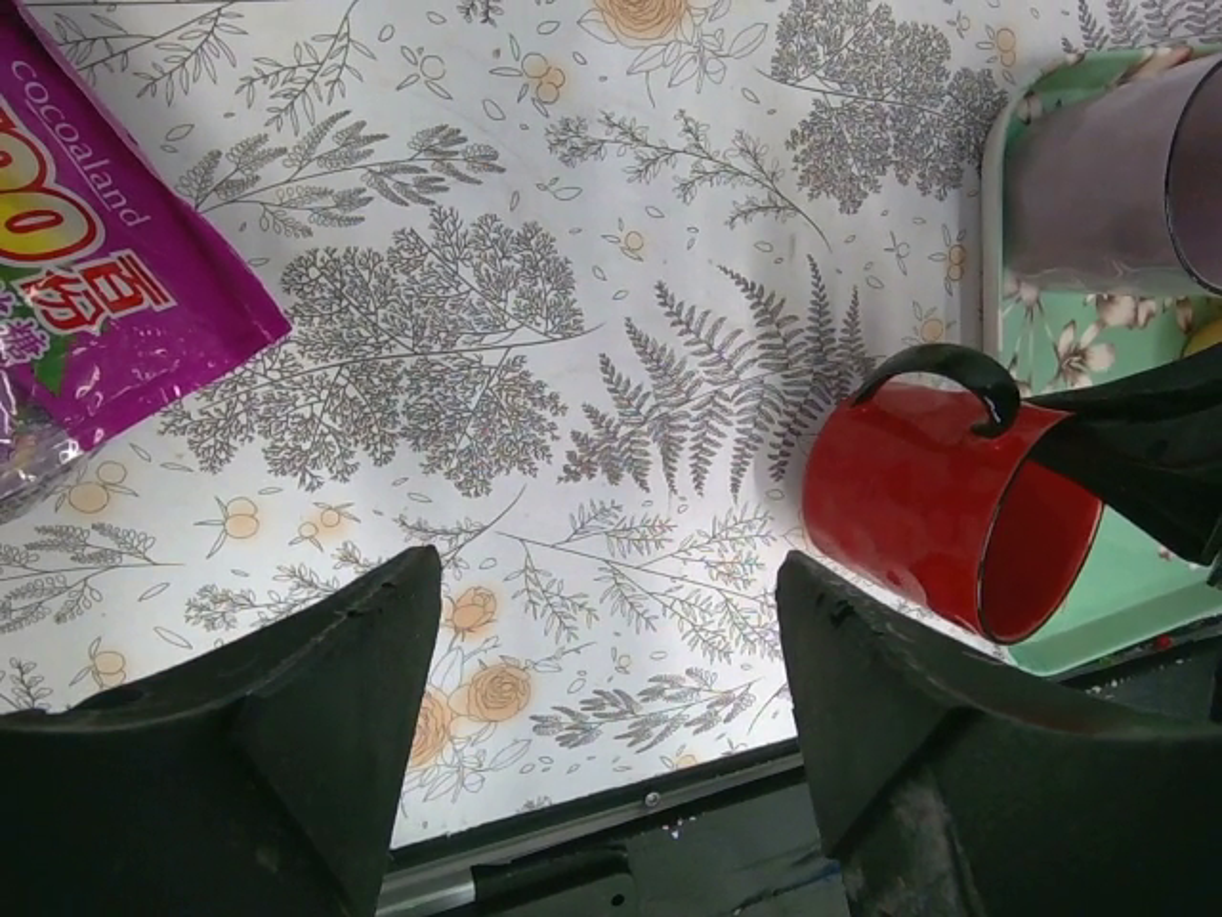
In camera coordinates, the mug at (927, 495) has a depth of 10 inches.
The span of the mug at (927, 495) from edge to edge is 4 inches.
